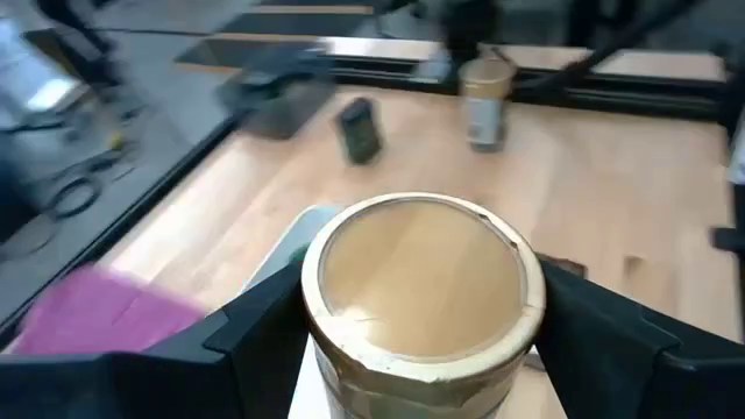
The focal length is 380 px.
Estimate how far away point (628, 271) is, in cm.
38.9
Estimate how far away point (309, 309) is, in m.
0.08
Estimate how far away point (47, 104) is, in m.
2.50
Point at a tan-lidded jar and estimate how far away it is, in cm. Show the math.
Location: (425, 292)
Endpoints: (306, 306), (544, 306)
Size in the image = 544 - 306 = 238 px
Physical size ≈ 5.3 cm
Distance from the camera = focal length * physical size / size in the image = 380 * 5.3 / 238 = 8.5 cm
